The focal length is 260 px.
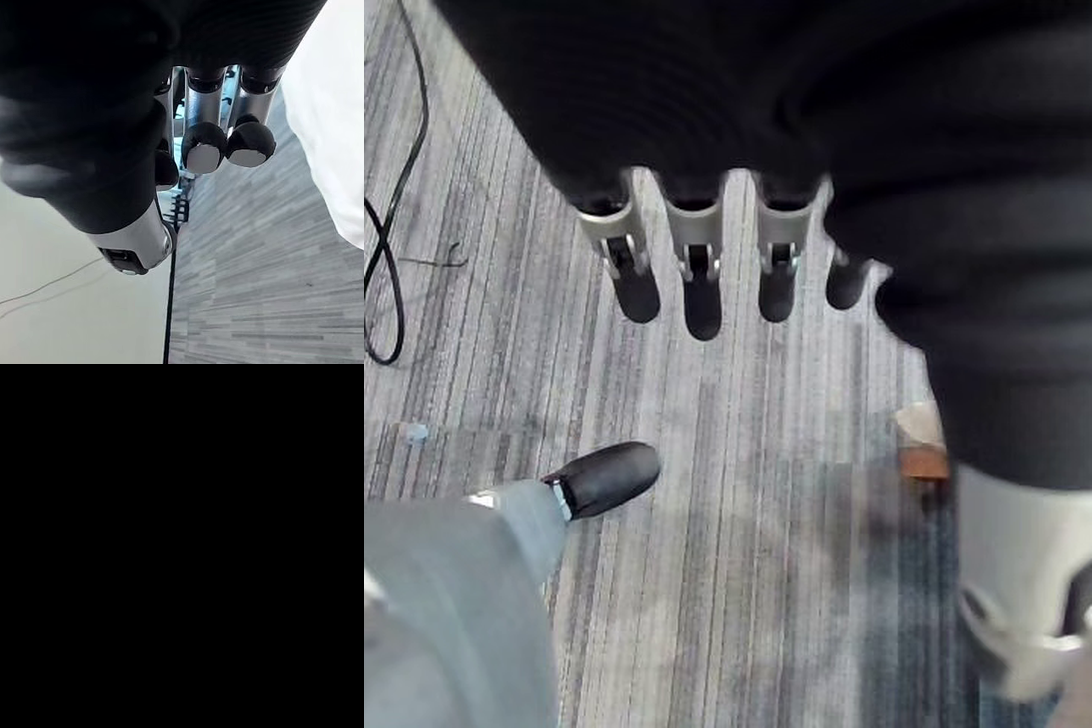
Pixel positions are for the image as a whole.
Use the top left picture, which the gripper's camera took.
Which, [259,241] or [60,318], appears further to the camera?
[60,318]

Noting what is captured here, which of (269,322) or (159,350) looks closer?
(269,322)

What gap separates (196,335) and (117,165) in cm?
191.3

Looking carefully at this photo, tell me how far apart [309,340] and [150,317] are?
1.54 m

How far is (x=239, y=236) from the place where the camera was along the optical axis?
148.6cm

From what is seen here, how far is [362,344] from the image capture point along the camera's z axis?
73.3 centimetres

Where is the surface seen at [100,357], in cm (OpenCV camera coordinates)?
(-60.6, 130.9, 184.9)

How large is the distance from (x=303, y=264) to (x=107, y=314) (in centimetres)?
164.3

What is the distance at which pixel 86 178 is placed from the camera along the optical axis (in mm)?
60

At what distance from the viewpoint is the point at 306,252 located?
3.298 feet

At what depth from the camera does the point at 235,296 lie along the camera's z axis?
138.0 cm

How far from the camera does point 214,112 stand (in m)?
0.12

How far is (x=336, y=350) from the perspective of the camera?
79.9 cm

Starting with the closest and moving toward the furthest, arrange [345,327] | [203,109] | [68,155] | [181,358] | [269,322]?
[68,155] < [203,109] < [345,327] < [269,322] < [181,358]

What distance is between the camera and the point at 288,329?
3.240 ft

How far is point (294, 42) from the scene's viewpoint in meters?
0.08

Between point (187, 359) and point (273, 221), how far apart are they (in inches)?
46.26

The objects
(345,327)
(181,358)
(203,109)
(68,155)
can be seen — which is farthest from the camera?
(181,358)

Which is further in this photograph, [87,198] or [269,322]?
[269,322]

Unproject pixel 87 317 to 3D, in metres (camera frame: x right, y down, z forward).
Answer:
(-0.732, 1.057, 1.937)

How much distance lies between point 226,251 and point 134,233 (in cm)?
158.7

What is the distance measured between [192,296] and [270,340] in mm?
910

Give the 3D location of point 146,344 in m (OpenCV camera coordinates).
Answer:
(-0.279, 1.308, 2.015)
